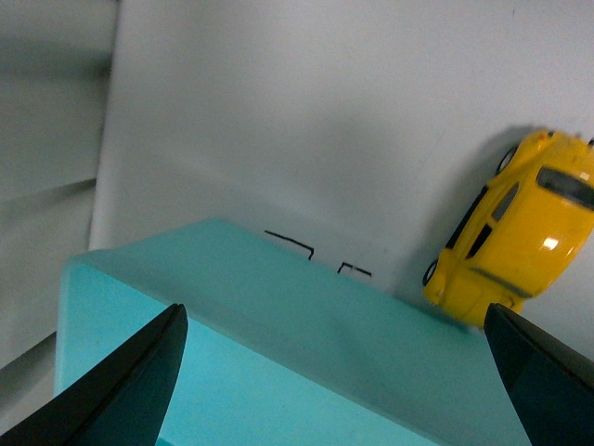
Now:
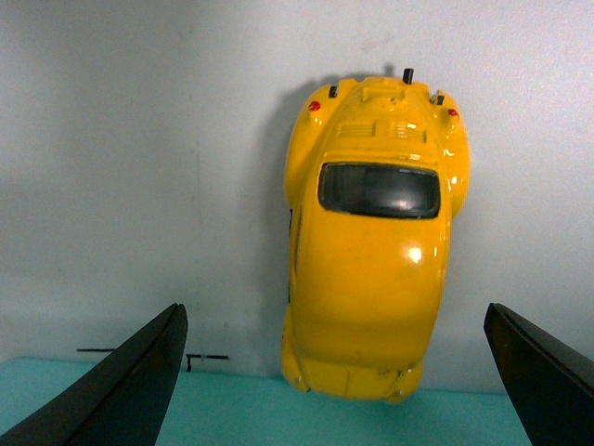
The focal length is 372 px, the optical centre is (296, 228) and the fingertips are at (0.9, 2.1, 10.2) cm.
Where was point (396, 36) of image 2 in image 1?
[591, 119]
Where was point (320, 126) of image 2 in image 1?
[540, 149]
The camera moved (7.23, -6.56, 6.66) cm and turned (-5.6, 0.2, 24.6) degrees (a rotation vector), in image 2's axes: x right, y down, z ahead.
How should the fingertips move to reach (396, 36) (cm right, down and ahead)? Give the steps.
In image 1: (591, 119)
Lens distortion: small
Corrected for the turn = (591, 119) rotated by (5.6, -0.2, -24.6) degrees = (520, -41)
Parallax in x = 520 - 396 = 124 px
Pixels from centre = 520 - 296 = 224 px
Depth = (focal length × move right - pixels from centre × move ahead) / parallax = (372 × 7.23 - 224 × 6.66) / 124 = (2689.56 - 1491.84) / 124 = 1197.72 / 124 = 9.7 cm
Right of the camera = (x - centre x) × depth / focal length = (396 - 296) × 9.7 / 372 = 2.6 cm
Down from the camera = (y - centre y) × depth / focal length = (36 - 228) × 9.7 / 372 = -5.0 cm
From the fingertips = (right, down, depth) - fingertips = (2.6, -5.0, 9.7) - (0.9, 2.1, 10.2) = (1.7, -7.1, -0.5) cm
Between the fingers? no
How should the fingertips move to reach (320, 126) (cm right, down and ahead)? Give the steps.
In image 1: (540, 149)
Lens distortion: small
Corrected for the turn = (540, 149) rotated by (5.6, -0.2, -24.6) degrees = (483, 12)
Parallax in x = 483 - 320 = 163 px
Pixels from centre = 483 - 296 = 187 px
Depth = (focal length × move right - pixels from centre × move ahead) / parallax = (372 × 7.23 - 187 × 6.66) / 163 = (2689.56 - 1245.42) / 163 = 1444.14 / 163 = 8.9 cm
Right of the camera = (x - centre x) × depth / focal length = (320 - 296) × 8.9 / 372 = 0.6 cm
Down from the camera = (y - centre y) × depth / focal length = (126 - 228) × 8.9 / 372 = -2.4 cm
From the fingertips = (right, down, depth) - fingertips = (0.6, -2.4, 8.9) - (0.9, 2.1, 10.2) = (-0.3, -4.5, -1.3) cm
Between the fingers? no
